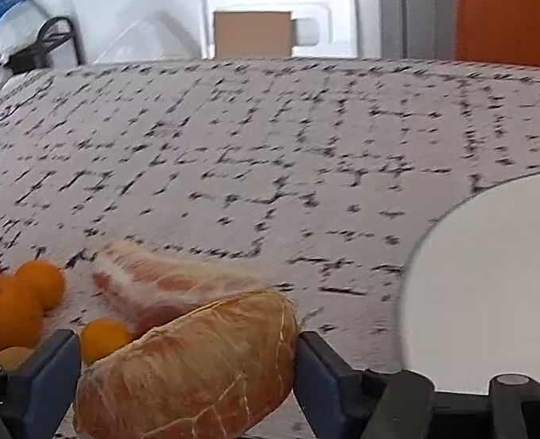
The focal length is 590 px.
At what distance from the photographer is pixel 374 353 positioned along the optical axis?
0.23 metres

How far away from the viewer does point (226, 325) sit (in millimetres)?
128

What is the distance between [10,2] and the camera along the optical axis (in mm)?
1718

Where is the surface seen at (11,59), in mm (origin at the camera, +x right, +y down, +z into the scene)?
(-844, -529, 1768)

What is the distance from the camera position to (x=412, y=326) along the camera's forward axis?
0.19 m

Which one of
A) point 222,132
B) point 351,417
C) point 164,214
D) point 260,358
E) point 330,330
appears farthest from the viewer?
point 222,132

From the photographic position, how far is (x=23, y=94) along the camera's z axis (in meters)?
0.51

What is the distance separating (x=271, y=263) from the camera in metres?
0.28

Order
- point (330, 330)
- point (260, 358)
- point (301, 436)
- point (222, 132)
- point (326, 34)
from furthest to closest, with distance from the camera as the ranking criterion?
point (326, 34)
point (222, 132)
point (330, 330)
point (301, 436)
point (260, 358)

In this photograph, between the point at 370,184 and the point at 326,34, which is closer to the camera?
the point at 370,184

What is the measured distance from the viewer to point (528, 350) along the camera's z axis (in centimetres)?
21.2

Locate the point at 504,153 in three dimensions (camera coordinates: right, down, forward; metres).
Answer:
(0.146, -0.039, 0.343)

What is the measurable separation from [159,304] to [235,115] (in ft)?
0.70

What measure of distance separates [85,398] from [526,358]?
167mm

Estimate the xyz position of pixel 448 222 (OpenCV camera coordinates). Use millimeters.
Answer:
(73, 1, 232)

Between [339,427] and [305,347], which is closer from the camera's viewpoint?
[339,427]

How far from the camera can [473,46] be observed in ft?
2.00

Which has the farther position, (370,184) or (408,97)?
(408,97)

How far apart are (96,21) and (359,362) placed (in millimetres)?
1858

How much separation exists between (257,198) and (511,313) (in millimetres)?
149

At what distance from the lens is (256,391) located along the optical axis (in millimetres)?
123

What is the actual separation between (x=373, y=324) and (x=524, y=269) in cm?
7.0

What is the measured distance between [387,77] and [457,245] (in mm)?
263
